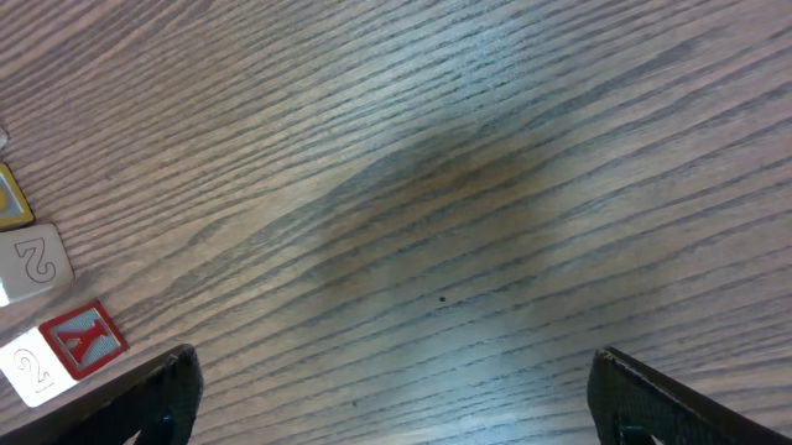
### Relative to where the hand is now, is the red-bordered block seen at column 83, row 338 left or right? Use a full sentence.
To bring the tool in line with the red-bordered block seen at column 83, row 338, nudge it left.

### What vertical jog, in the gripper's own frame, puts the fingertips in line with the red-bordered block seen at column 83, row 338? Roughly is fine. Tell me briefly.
It's 5cm down in the gripper's frame.

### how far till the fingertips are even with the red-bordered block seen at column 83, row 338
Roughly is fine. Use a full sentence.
Only counting the approach direction, the red-bordered block seen at column 83, row 338 is forward of the fingertip plane by 7cm.

